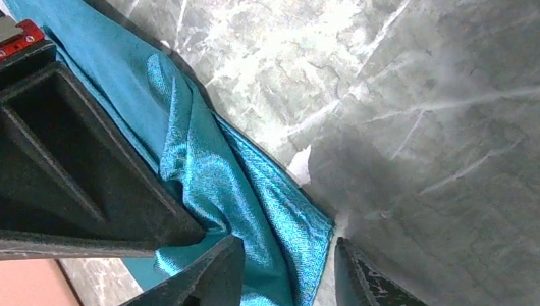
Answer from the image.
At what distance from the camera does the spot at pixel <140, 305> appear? About 8.7cm.
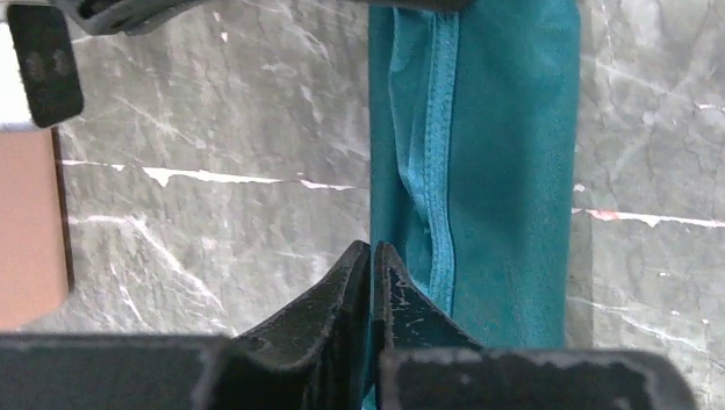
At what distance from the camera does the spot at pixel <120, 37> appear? About 28.6cm.
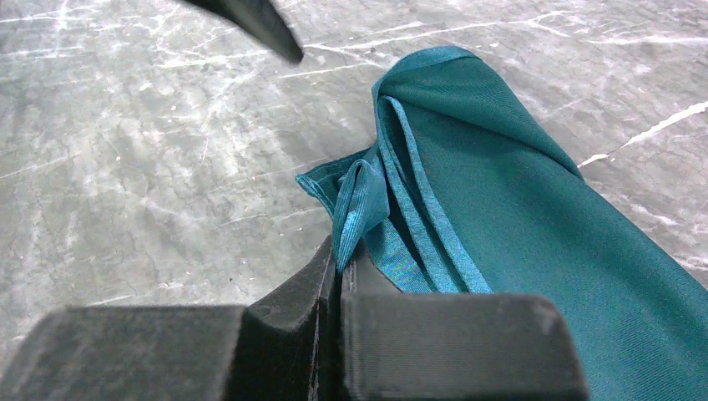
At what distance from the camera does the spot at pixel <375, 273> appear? About 9.9cm.
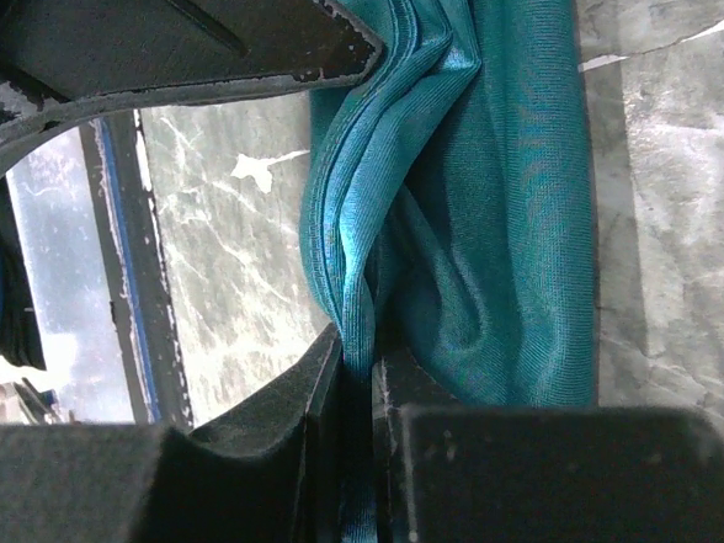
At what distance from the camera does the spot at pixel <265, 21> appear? About 13.1cm.
